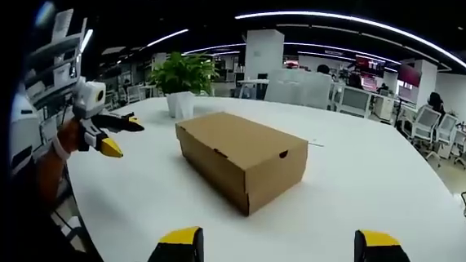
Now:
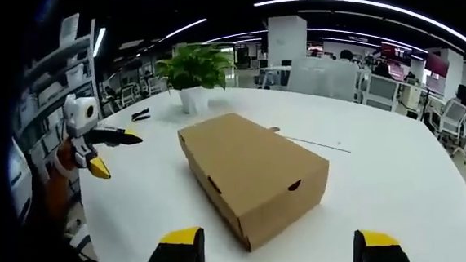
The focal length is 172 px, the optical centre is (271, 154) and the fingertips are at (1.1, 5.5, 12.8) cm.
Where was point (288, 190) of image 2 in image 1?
[279, 156]
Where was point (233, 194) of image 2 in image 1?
[237, 156]
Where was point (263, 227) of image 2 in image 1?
[260, 188]
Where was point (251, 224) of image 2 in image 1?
[253, 181]
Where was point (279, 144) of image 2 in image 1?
[266, 130]
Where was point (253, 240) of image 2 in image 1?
[252, 200]
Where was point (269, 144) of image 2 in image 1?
[258, 130]
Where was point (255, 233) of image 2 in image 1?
[254, 193]
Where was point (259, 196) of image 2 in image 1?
[258, 158]
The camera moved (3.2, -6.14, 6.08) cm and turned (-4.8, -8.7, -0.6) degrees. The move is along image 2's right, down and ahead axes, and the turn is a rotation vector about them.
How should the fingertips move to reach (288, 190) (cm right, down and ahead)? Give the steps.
Same point in image 1: (279, 156)
Lens distortion: small
With the camera's turn undone = (279, 156) rotated by (4.8, 8.7, 0.6) degrees = (306, 142)
Shift in y = 142 - 190 = -48 px
Pixels from centre = 142 - 154 = -12 px
Depth = (focal length × move down - pixels from centre × move ahead) / shift = (172 × (-6.14) - (-12) × 6.08) / (-48) = (-1056.08 - (-72.96)) / (-48) = -983.12 / (-48) = 20.5 cm
Right of the camera = (x - centre x) × depth / focal length = (288 - 271) × 20.5 / 172 = 2.0 cm
Down from the camera = (y - centre y) × depth / focal length = (190 - 154) × 20.5 / 172 = 4.3 cm
From the fingertips = (right, down, depth) - fingertips = (2.0, 4.3, 20.5) - (1.1, 5.5, 12.8) = (0.9, -1.2, 7.7) cm
Between the fingers? no
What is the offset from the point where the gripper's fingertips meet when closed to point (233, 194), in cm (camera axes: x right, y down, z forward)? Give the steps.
Same point in image 1: (237, 156)
Lens distortion: small
With the camera's turn undone = (237, 156) rotated by (4.8, 8.7, 0.6) degrees = (264, 141)
Shift in y = 141 - 194 = -53 px
Pixels from centre = 141 - 154 = -13 px
Depth = (focal length × move down - pixels from centre × move ahead) / shift = (172 × (-6.14) - (-13) × 6.08) / (-53) = (-1056.08 - (-79.04)) / (-53) = -977.04 / (-53) = 18.4 cm
Right of the camera ≈ -4.2 cm
Down from the camera ≈ 4.5 cm
From the fingertips = (right, down, depth) - fingertips = (-4.2, 4.5, 18.4) - (1.1, 5.5, 12.8) = (-5.3, -1.0, 5.6) cm
Between the fingers? no
